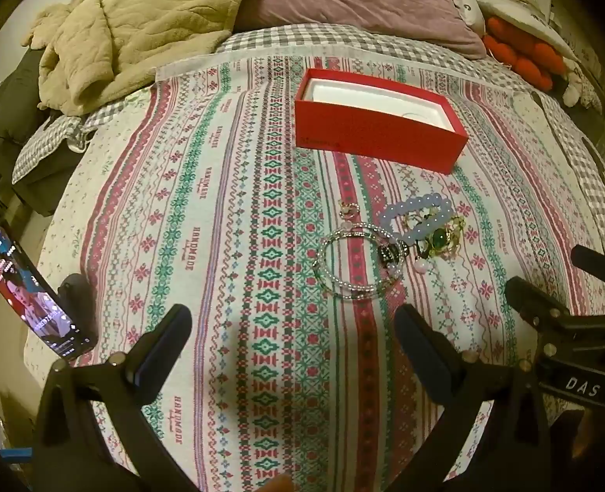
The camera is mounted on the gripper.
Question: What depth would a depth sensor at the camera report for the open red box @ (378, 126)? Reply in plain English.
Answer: Roughly 20.1 centimeters.

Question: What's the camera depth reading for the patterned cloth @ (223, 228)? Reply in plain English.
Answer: Depth: 19.6 centimeters.

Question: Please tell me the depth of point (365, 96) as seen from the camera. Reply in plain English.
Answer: Somewhere near 23.2 centimeters.

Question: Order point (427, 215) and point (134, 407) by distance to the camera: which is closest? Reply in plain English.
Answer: Going with point (134, 407).

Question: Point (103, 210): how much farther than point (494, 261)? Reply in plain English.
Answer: Point (103, 210) sits 4.5 centimeters further back.

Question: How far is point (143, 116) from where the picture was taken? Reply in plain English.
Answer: Its depth is about 31.8 centimeters.

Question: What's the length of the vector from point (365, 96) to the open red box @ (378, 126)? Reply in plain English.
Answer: 6.8 centimeters or so.

